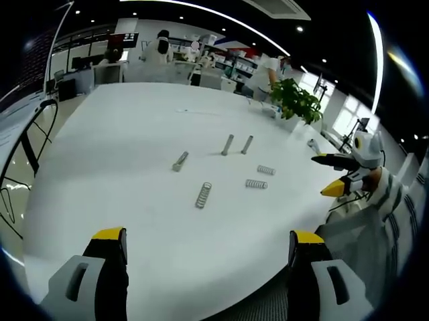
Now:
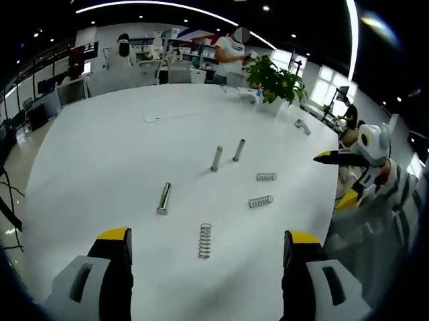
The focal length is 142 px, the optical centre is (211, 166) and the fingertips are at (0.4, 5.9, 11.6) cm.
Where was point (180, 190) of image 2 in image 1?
[193, 160]
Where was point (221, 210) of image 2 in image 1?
[222, 180]
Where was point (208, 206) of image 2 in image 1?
[212, 175]
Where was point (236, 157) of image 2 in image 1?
[244, 151]
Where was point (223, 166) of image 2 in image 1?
[232, 154]
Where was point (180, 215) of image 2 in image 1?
[189, 175]
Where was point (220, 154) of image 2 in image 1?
[230, 141]
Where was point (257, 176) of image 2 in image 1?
[258, 168]
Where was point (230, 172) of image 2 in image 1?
[237, 160]
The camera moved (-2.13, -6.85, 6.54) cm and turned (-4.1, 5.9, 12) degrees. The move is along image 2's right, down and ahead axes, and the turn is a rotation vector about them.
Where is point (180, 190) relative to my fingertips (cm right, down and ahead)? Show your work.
Same point in image 1: (193, 160)
Lens distortion: small
With the camera's turn undone = (193, 160) rotated by (4.1, -5.9, -12) degrees = (176, 155)
Parallax in y = 155 − 190 = -35 px
Pixels from centre = 155 − 166 = -11 px
Depth = (focal length × move down − pixels from centre × move ahead) ÷ parallax = (142 × (-6.85) − (-11) × 6.54) ÷ (-35) = (-972.7 − (-71.94)) ÷ (-35) = -900.76 ÷ (-35) = 25.7 cm
Right of the camera ≈ -5.8 cm
Down from the camera ≈ 4.4 cm
From the fingertips = (right, down, depth) − fingertips = (-5.8, 4.4, 25.7) − (0.4, 5.9, 11.6) = (-6.2, -1.5, 14.1) cm
Between the fingers? no
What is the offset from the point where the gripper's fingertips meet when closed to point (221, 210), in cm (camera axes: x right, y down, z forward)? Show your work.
Same point in image 1: (222, 180)
Lens distortion: small
With the camera's turn undone = (222, 180) rotated by (4.1, -5.9, -12) degrees = (209, 169)
Parallax in y = 169 − 210 = -41 px
Pixels from centre = 169 − 166 = 3 px
Depth = (focal length × move down − pixels from centre × move ahead) ÷ parallax = (142 × (-6.85) − 3 × 6.54) ÷ (-41) = (-972.7 − 19.62) ÷ (-41) = -992.32 ÷ (-41) = 24.2 cm
Right of the camera ≈ 1.8 cm
Down from the camera ≈ 7.7 cm
From the fingertips = (right, down, depth) − fingertips = (1.8, 7.7, 24.2) − (0.4, 5.9, 11.6) = (1.4, 1.8, 12.6) cm
Between the fingers? no
